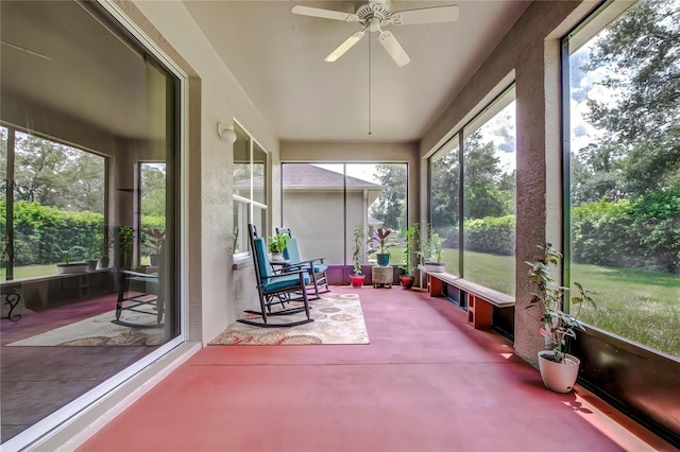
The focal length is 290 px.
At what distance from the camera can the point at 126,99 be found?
6.33 feet

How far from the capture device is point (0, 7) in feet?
3.98

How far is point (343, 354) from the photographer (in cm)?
244

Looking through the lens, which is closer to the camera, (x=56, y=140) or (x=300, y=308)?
(x=56, y=140)

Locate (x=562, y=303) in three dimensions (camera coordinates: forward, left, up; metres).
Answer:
(2.10, -1.63, -0.57)

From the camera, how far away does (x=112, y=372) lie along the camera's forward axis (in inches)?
70.9

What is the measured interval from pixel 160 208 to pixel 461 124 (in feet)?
11.9

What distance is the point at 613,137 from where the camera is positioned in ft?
5.77

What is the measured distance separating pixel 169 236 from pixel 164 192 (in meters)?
0.36

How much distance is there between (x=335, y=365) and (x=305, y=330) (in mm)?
877

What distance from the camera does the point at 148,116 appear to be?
2143mm

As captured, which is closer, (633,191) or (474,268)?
(633,191)

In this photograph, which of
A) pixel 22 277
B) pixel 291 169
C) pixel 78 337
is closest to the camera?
pixel 22 277

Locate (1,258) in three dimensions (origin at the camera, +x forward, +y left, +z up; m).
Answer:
(1.21, 1.42, -0.14)

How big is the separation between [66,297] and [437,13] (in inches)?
112

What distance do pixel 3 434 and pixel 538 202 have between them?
323cm

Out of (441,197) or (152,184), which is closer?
(152,184)

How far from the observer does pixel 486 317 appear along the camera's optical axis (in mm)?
3166

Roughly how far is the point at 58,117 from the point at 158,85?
1.00m

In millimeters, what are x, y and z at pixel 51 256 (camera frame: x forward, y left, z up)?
(1428, 1434, -151)

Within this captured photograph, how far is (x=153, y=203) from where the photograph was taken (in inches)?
86.7

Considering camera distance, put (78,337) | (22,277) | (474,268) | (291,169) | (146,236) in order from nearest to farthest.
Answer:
(22,277) < (78,337) < (146,236) < (474,268) < (291,169)

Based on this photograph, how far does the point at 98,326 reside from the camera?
5.66 feet
